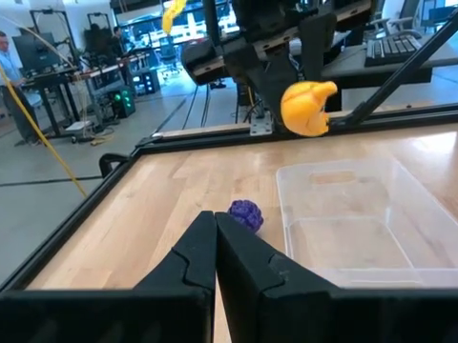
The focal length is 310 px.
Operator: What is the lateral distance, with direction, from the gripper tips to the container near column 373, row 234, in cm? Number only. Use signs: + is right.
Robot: 21.0
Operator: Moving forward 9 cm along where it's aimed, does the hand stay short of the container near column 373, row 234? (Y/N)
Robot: Y
